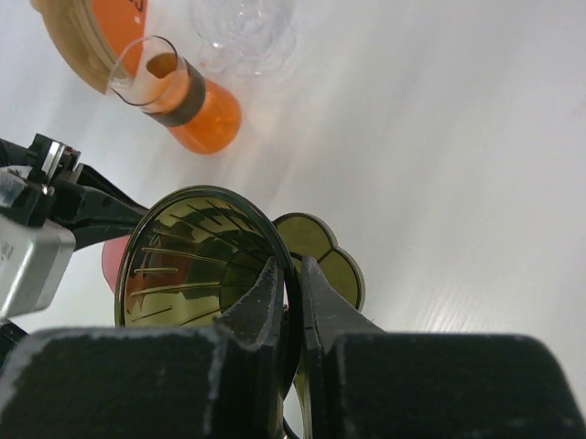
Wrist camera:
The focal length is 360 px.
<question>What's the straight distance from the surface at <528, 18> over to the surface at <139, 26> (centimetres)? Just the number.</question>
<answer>48</answer>
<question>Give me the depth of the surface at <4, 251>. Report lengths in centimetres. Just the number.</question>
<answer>15</answer>
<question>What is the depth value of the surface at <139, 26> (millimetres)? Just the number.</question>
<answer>496</answer>
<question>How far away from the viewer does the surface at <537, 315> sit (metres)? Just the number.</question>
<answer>0.34</answer>
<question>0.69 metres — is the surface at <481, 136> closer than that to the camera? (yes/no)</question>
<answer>Yes.</answer>
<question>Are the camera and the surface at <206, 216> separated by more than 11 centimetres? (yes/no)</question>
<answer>Yes.</answer>
